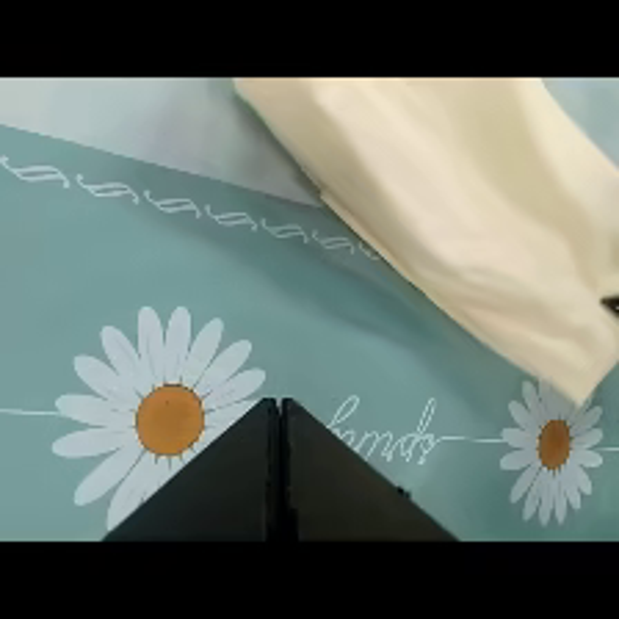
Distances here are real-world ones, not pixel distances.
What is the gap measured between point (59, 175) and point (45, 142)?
1.6 cm

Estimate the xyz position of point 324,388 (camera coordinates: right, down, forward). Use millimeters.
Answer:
(22, 41, 400)

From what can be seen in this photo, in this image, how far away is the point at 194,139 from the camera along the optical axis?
0.357m

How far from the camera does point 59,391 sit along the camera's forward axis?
0.321 m

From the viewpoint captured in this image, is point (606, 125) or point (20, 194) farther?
point (606, 125)

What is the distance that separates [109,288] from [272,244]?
9.8 centimetres

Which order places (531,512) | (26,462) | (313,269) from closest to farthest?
(26,462)
(313,269)
(531,512)

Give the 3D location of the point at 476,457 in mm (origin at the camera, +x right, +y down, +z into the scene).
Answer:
(131, 96, 463)

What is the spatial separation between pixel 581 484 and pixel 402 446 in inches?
7.39

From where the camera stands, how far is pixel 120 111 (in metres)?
0.336

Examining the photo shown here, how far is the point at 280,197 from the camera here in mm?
385

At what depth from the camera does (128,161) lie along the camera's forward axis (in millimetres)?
339

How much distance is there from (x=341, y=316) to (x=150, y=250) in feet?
0.412

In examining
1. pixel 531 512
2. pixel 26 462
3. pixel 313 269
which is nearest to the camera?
pixel 26 462

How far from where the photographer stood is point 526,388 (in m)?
0.490

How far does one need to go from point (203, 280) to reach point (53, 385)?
0.309 feet

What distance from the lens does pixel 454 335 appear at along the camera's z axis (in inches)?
17.90

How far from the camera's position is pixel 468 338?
18.13 inches

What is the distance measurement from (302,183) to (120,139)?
0.109 m

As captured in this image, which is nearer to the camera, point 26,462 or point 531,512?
point 26,462

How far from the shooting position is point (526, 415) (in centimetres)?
49.0

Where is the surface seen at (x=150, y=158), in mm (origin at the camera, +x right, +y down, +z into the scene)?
(-72, -84, 345)

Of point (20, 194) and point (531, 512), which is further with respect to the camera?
point (531, 512)
